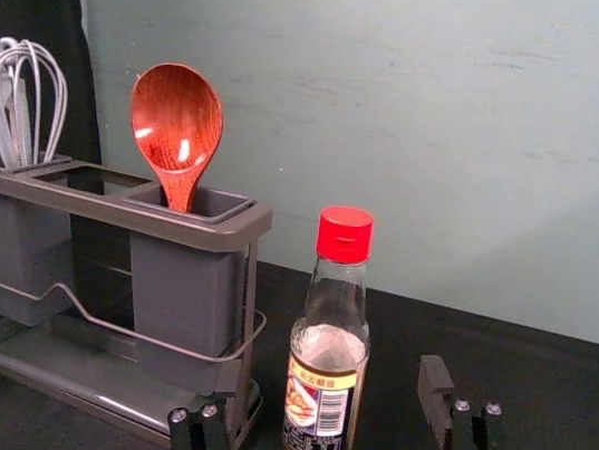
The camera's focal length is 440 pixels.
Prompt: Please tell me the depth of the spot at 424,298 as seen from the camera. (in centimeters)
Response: Roughly 84.4 centimeters from the viewpoint.

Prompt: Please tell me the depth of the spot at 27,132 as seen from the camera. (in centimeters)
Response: Roughly 32.2 centimeters from the viewpoint.

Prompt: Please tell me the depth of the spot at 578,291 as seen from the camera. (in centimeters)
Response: Roughly 74.2 centimeters from the viewpoint.

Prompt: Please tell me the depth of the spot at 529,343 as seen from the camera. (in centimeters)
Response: Roughly 44.3 centimeters from the viewpoint.

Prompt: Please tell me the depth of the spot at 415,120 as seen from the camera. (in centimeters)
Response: Roughly 73.9 centimeters from the viewpoint.

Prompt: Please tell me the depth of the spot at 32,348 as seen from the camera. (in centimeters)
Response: Roughly 35.7 centimeters from the viewpoint.

